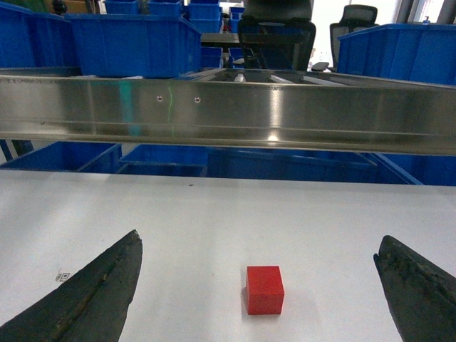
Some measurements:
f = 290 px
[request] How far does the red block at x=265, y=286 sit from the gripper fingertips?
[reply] 20.1 cm.
